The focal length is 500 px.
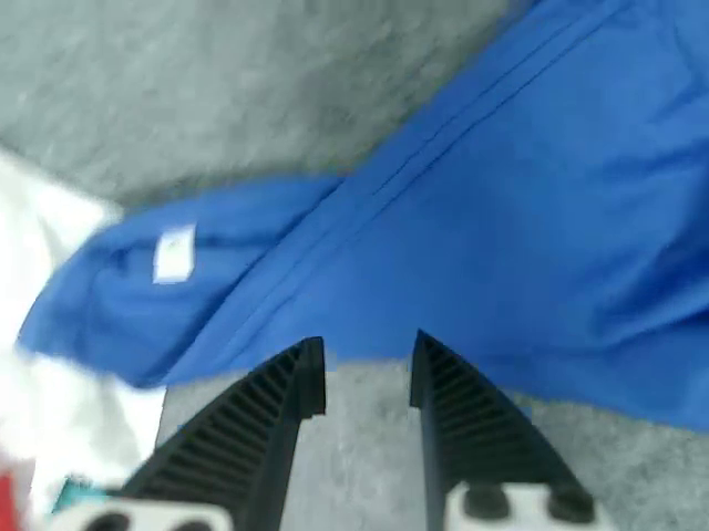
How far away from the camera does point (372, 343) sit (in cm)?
20.7

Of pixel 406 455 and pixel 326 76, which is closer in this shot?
pixel 326 76

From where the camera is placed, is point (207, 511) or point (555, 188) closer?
point (207, 511)

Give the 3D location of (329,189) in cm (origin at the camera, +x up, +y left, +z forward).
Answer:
(3.1, 1.0, 19.4)

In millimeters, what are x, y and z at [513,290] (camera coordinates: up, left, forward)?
(-9, -63, 199)

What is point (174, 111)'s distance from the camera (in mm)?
196

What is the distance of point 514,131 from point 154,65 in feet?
0.458

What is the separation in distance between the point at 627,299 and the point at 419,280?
8.2cm

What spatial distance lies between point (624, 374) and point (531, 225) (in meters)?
0.071

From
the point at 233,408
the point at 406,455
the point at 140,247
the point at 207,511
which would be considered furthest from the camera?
the point at 406,455

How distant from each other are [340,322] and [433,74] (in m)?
0.102

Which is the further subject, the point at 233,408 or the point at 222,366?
the point at 222,366

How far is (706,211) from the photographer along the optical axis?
0.189m

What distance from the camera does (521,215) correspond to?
0.634 ft

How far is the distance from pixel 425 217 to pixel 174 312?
4.14 inches

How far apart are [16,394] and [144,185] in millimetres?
101

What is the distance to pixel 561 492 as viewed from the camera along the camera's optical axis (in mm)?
76

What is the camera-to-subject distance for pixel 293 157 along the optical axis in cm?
19.5

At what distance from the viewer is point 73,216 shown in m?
0.203

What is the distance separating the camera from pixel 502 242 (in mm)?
196

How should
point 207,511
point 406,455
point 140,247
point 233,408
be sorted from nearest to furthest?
point 207,511 → point 233,408 → point 140,247 → point 406,455

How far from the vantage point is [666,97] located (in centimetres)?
18.3

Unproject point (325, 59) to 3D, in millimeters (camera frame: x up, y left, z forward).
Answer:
(78, 11, 188)
